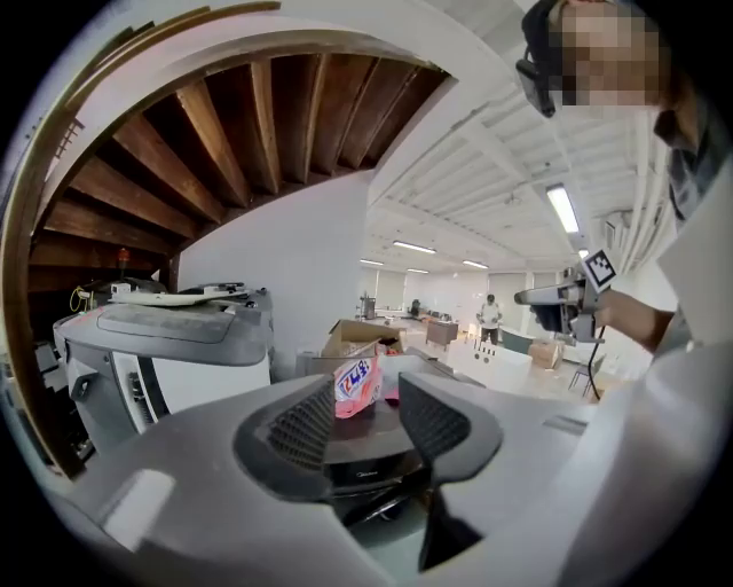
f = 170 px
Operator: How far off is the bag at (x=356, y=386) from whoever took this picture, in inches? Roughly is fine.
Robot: 17 in.
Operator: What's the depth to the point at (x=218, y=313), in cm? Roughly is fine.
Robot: 40 cm.
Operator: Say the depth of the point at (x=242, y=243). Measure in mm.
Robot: 1268 mm.
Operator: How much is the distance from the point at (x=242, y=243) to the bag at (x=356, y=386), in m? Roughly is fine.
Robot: 1.51 m.
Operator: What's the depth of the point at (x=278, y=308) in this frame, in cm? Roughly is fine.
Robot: 145 cm.
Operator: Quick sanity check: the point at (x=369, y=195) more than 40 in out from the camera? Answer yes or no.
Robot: Yes.
